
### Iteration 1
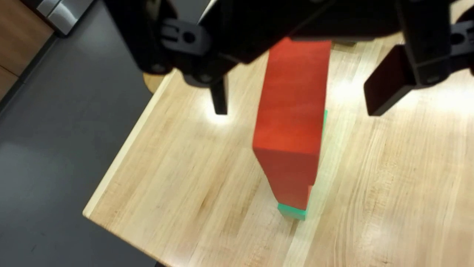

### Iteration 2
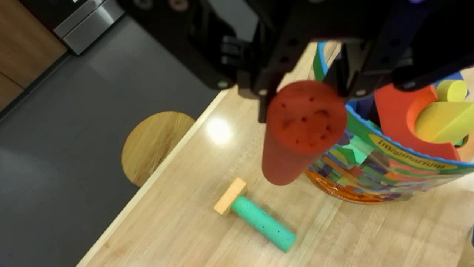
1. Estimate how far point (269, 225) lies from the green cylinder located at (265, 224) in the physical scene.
0.6 centimeters
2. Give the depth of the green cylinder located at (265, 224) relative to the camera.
34.4 centimeters
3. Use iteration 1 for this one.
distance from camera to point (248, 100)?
42.7 centimeters
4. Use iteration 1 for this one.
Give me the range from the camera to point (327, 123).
38.3 centimeters
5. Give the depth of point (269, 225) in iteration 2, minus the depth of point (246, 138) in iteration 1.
-6.1 centimeters
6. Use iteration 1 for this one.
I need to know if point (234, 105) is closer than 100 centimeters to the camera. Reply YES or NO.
YES
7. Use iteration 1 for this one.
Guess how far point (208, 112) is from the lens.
43.5 centimeters
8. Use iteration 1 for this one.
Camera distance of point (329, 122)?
38.3 centimeters
